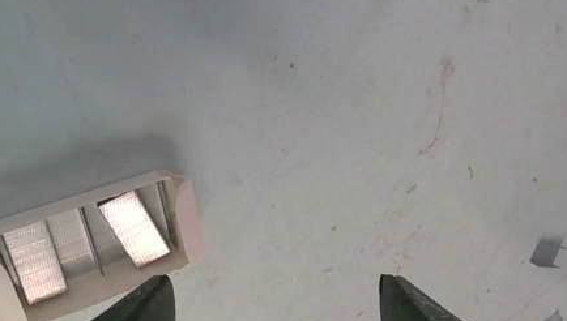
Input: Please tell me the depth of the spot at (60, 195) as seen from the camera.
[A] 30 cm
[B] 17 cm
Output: B
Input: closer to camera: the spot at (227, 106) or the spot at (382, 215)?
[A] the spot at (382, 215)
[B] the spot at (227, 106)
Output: B
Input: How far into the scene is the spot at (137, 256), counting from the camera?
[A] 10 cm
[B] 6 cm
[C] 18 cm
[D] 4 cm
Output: C
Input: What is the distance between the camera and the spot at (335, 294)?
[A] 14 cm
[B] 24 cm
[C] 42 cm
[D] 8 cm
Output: B
